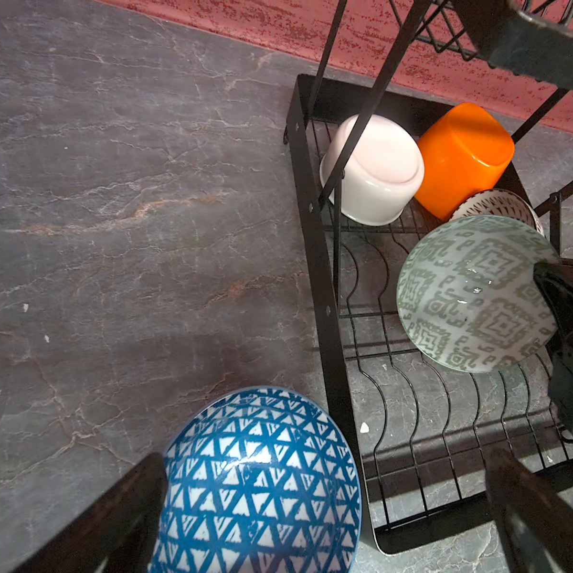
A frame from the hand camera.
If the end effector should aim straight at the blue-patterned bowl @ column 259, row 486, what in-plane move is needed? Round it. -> In the plane perpendicular to the gripper's axis, the tool must move to align with the blue-patterned bowl @ column 259, row 486 by 4 cm left and 12 cm down.
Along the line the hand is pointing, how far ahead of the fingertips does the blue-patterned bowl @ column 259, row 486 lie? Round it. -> Looking down the gripper's axis, the fingertips are behind the blue-patterned bowl @ column 259, row 486 by 8 cm.
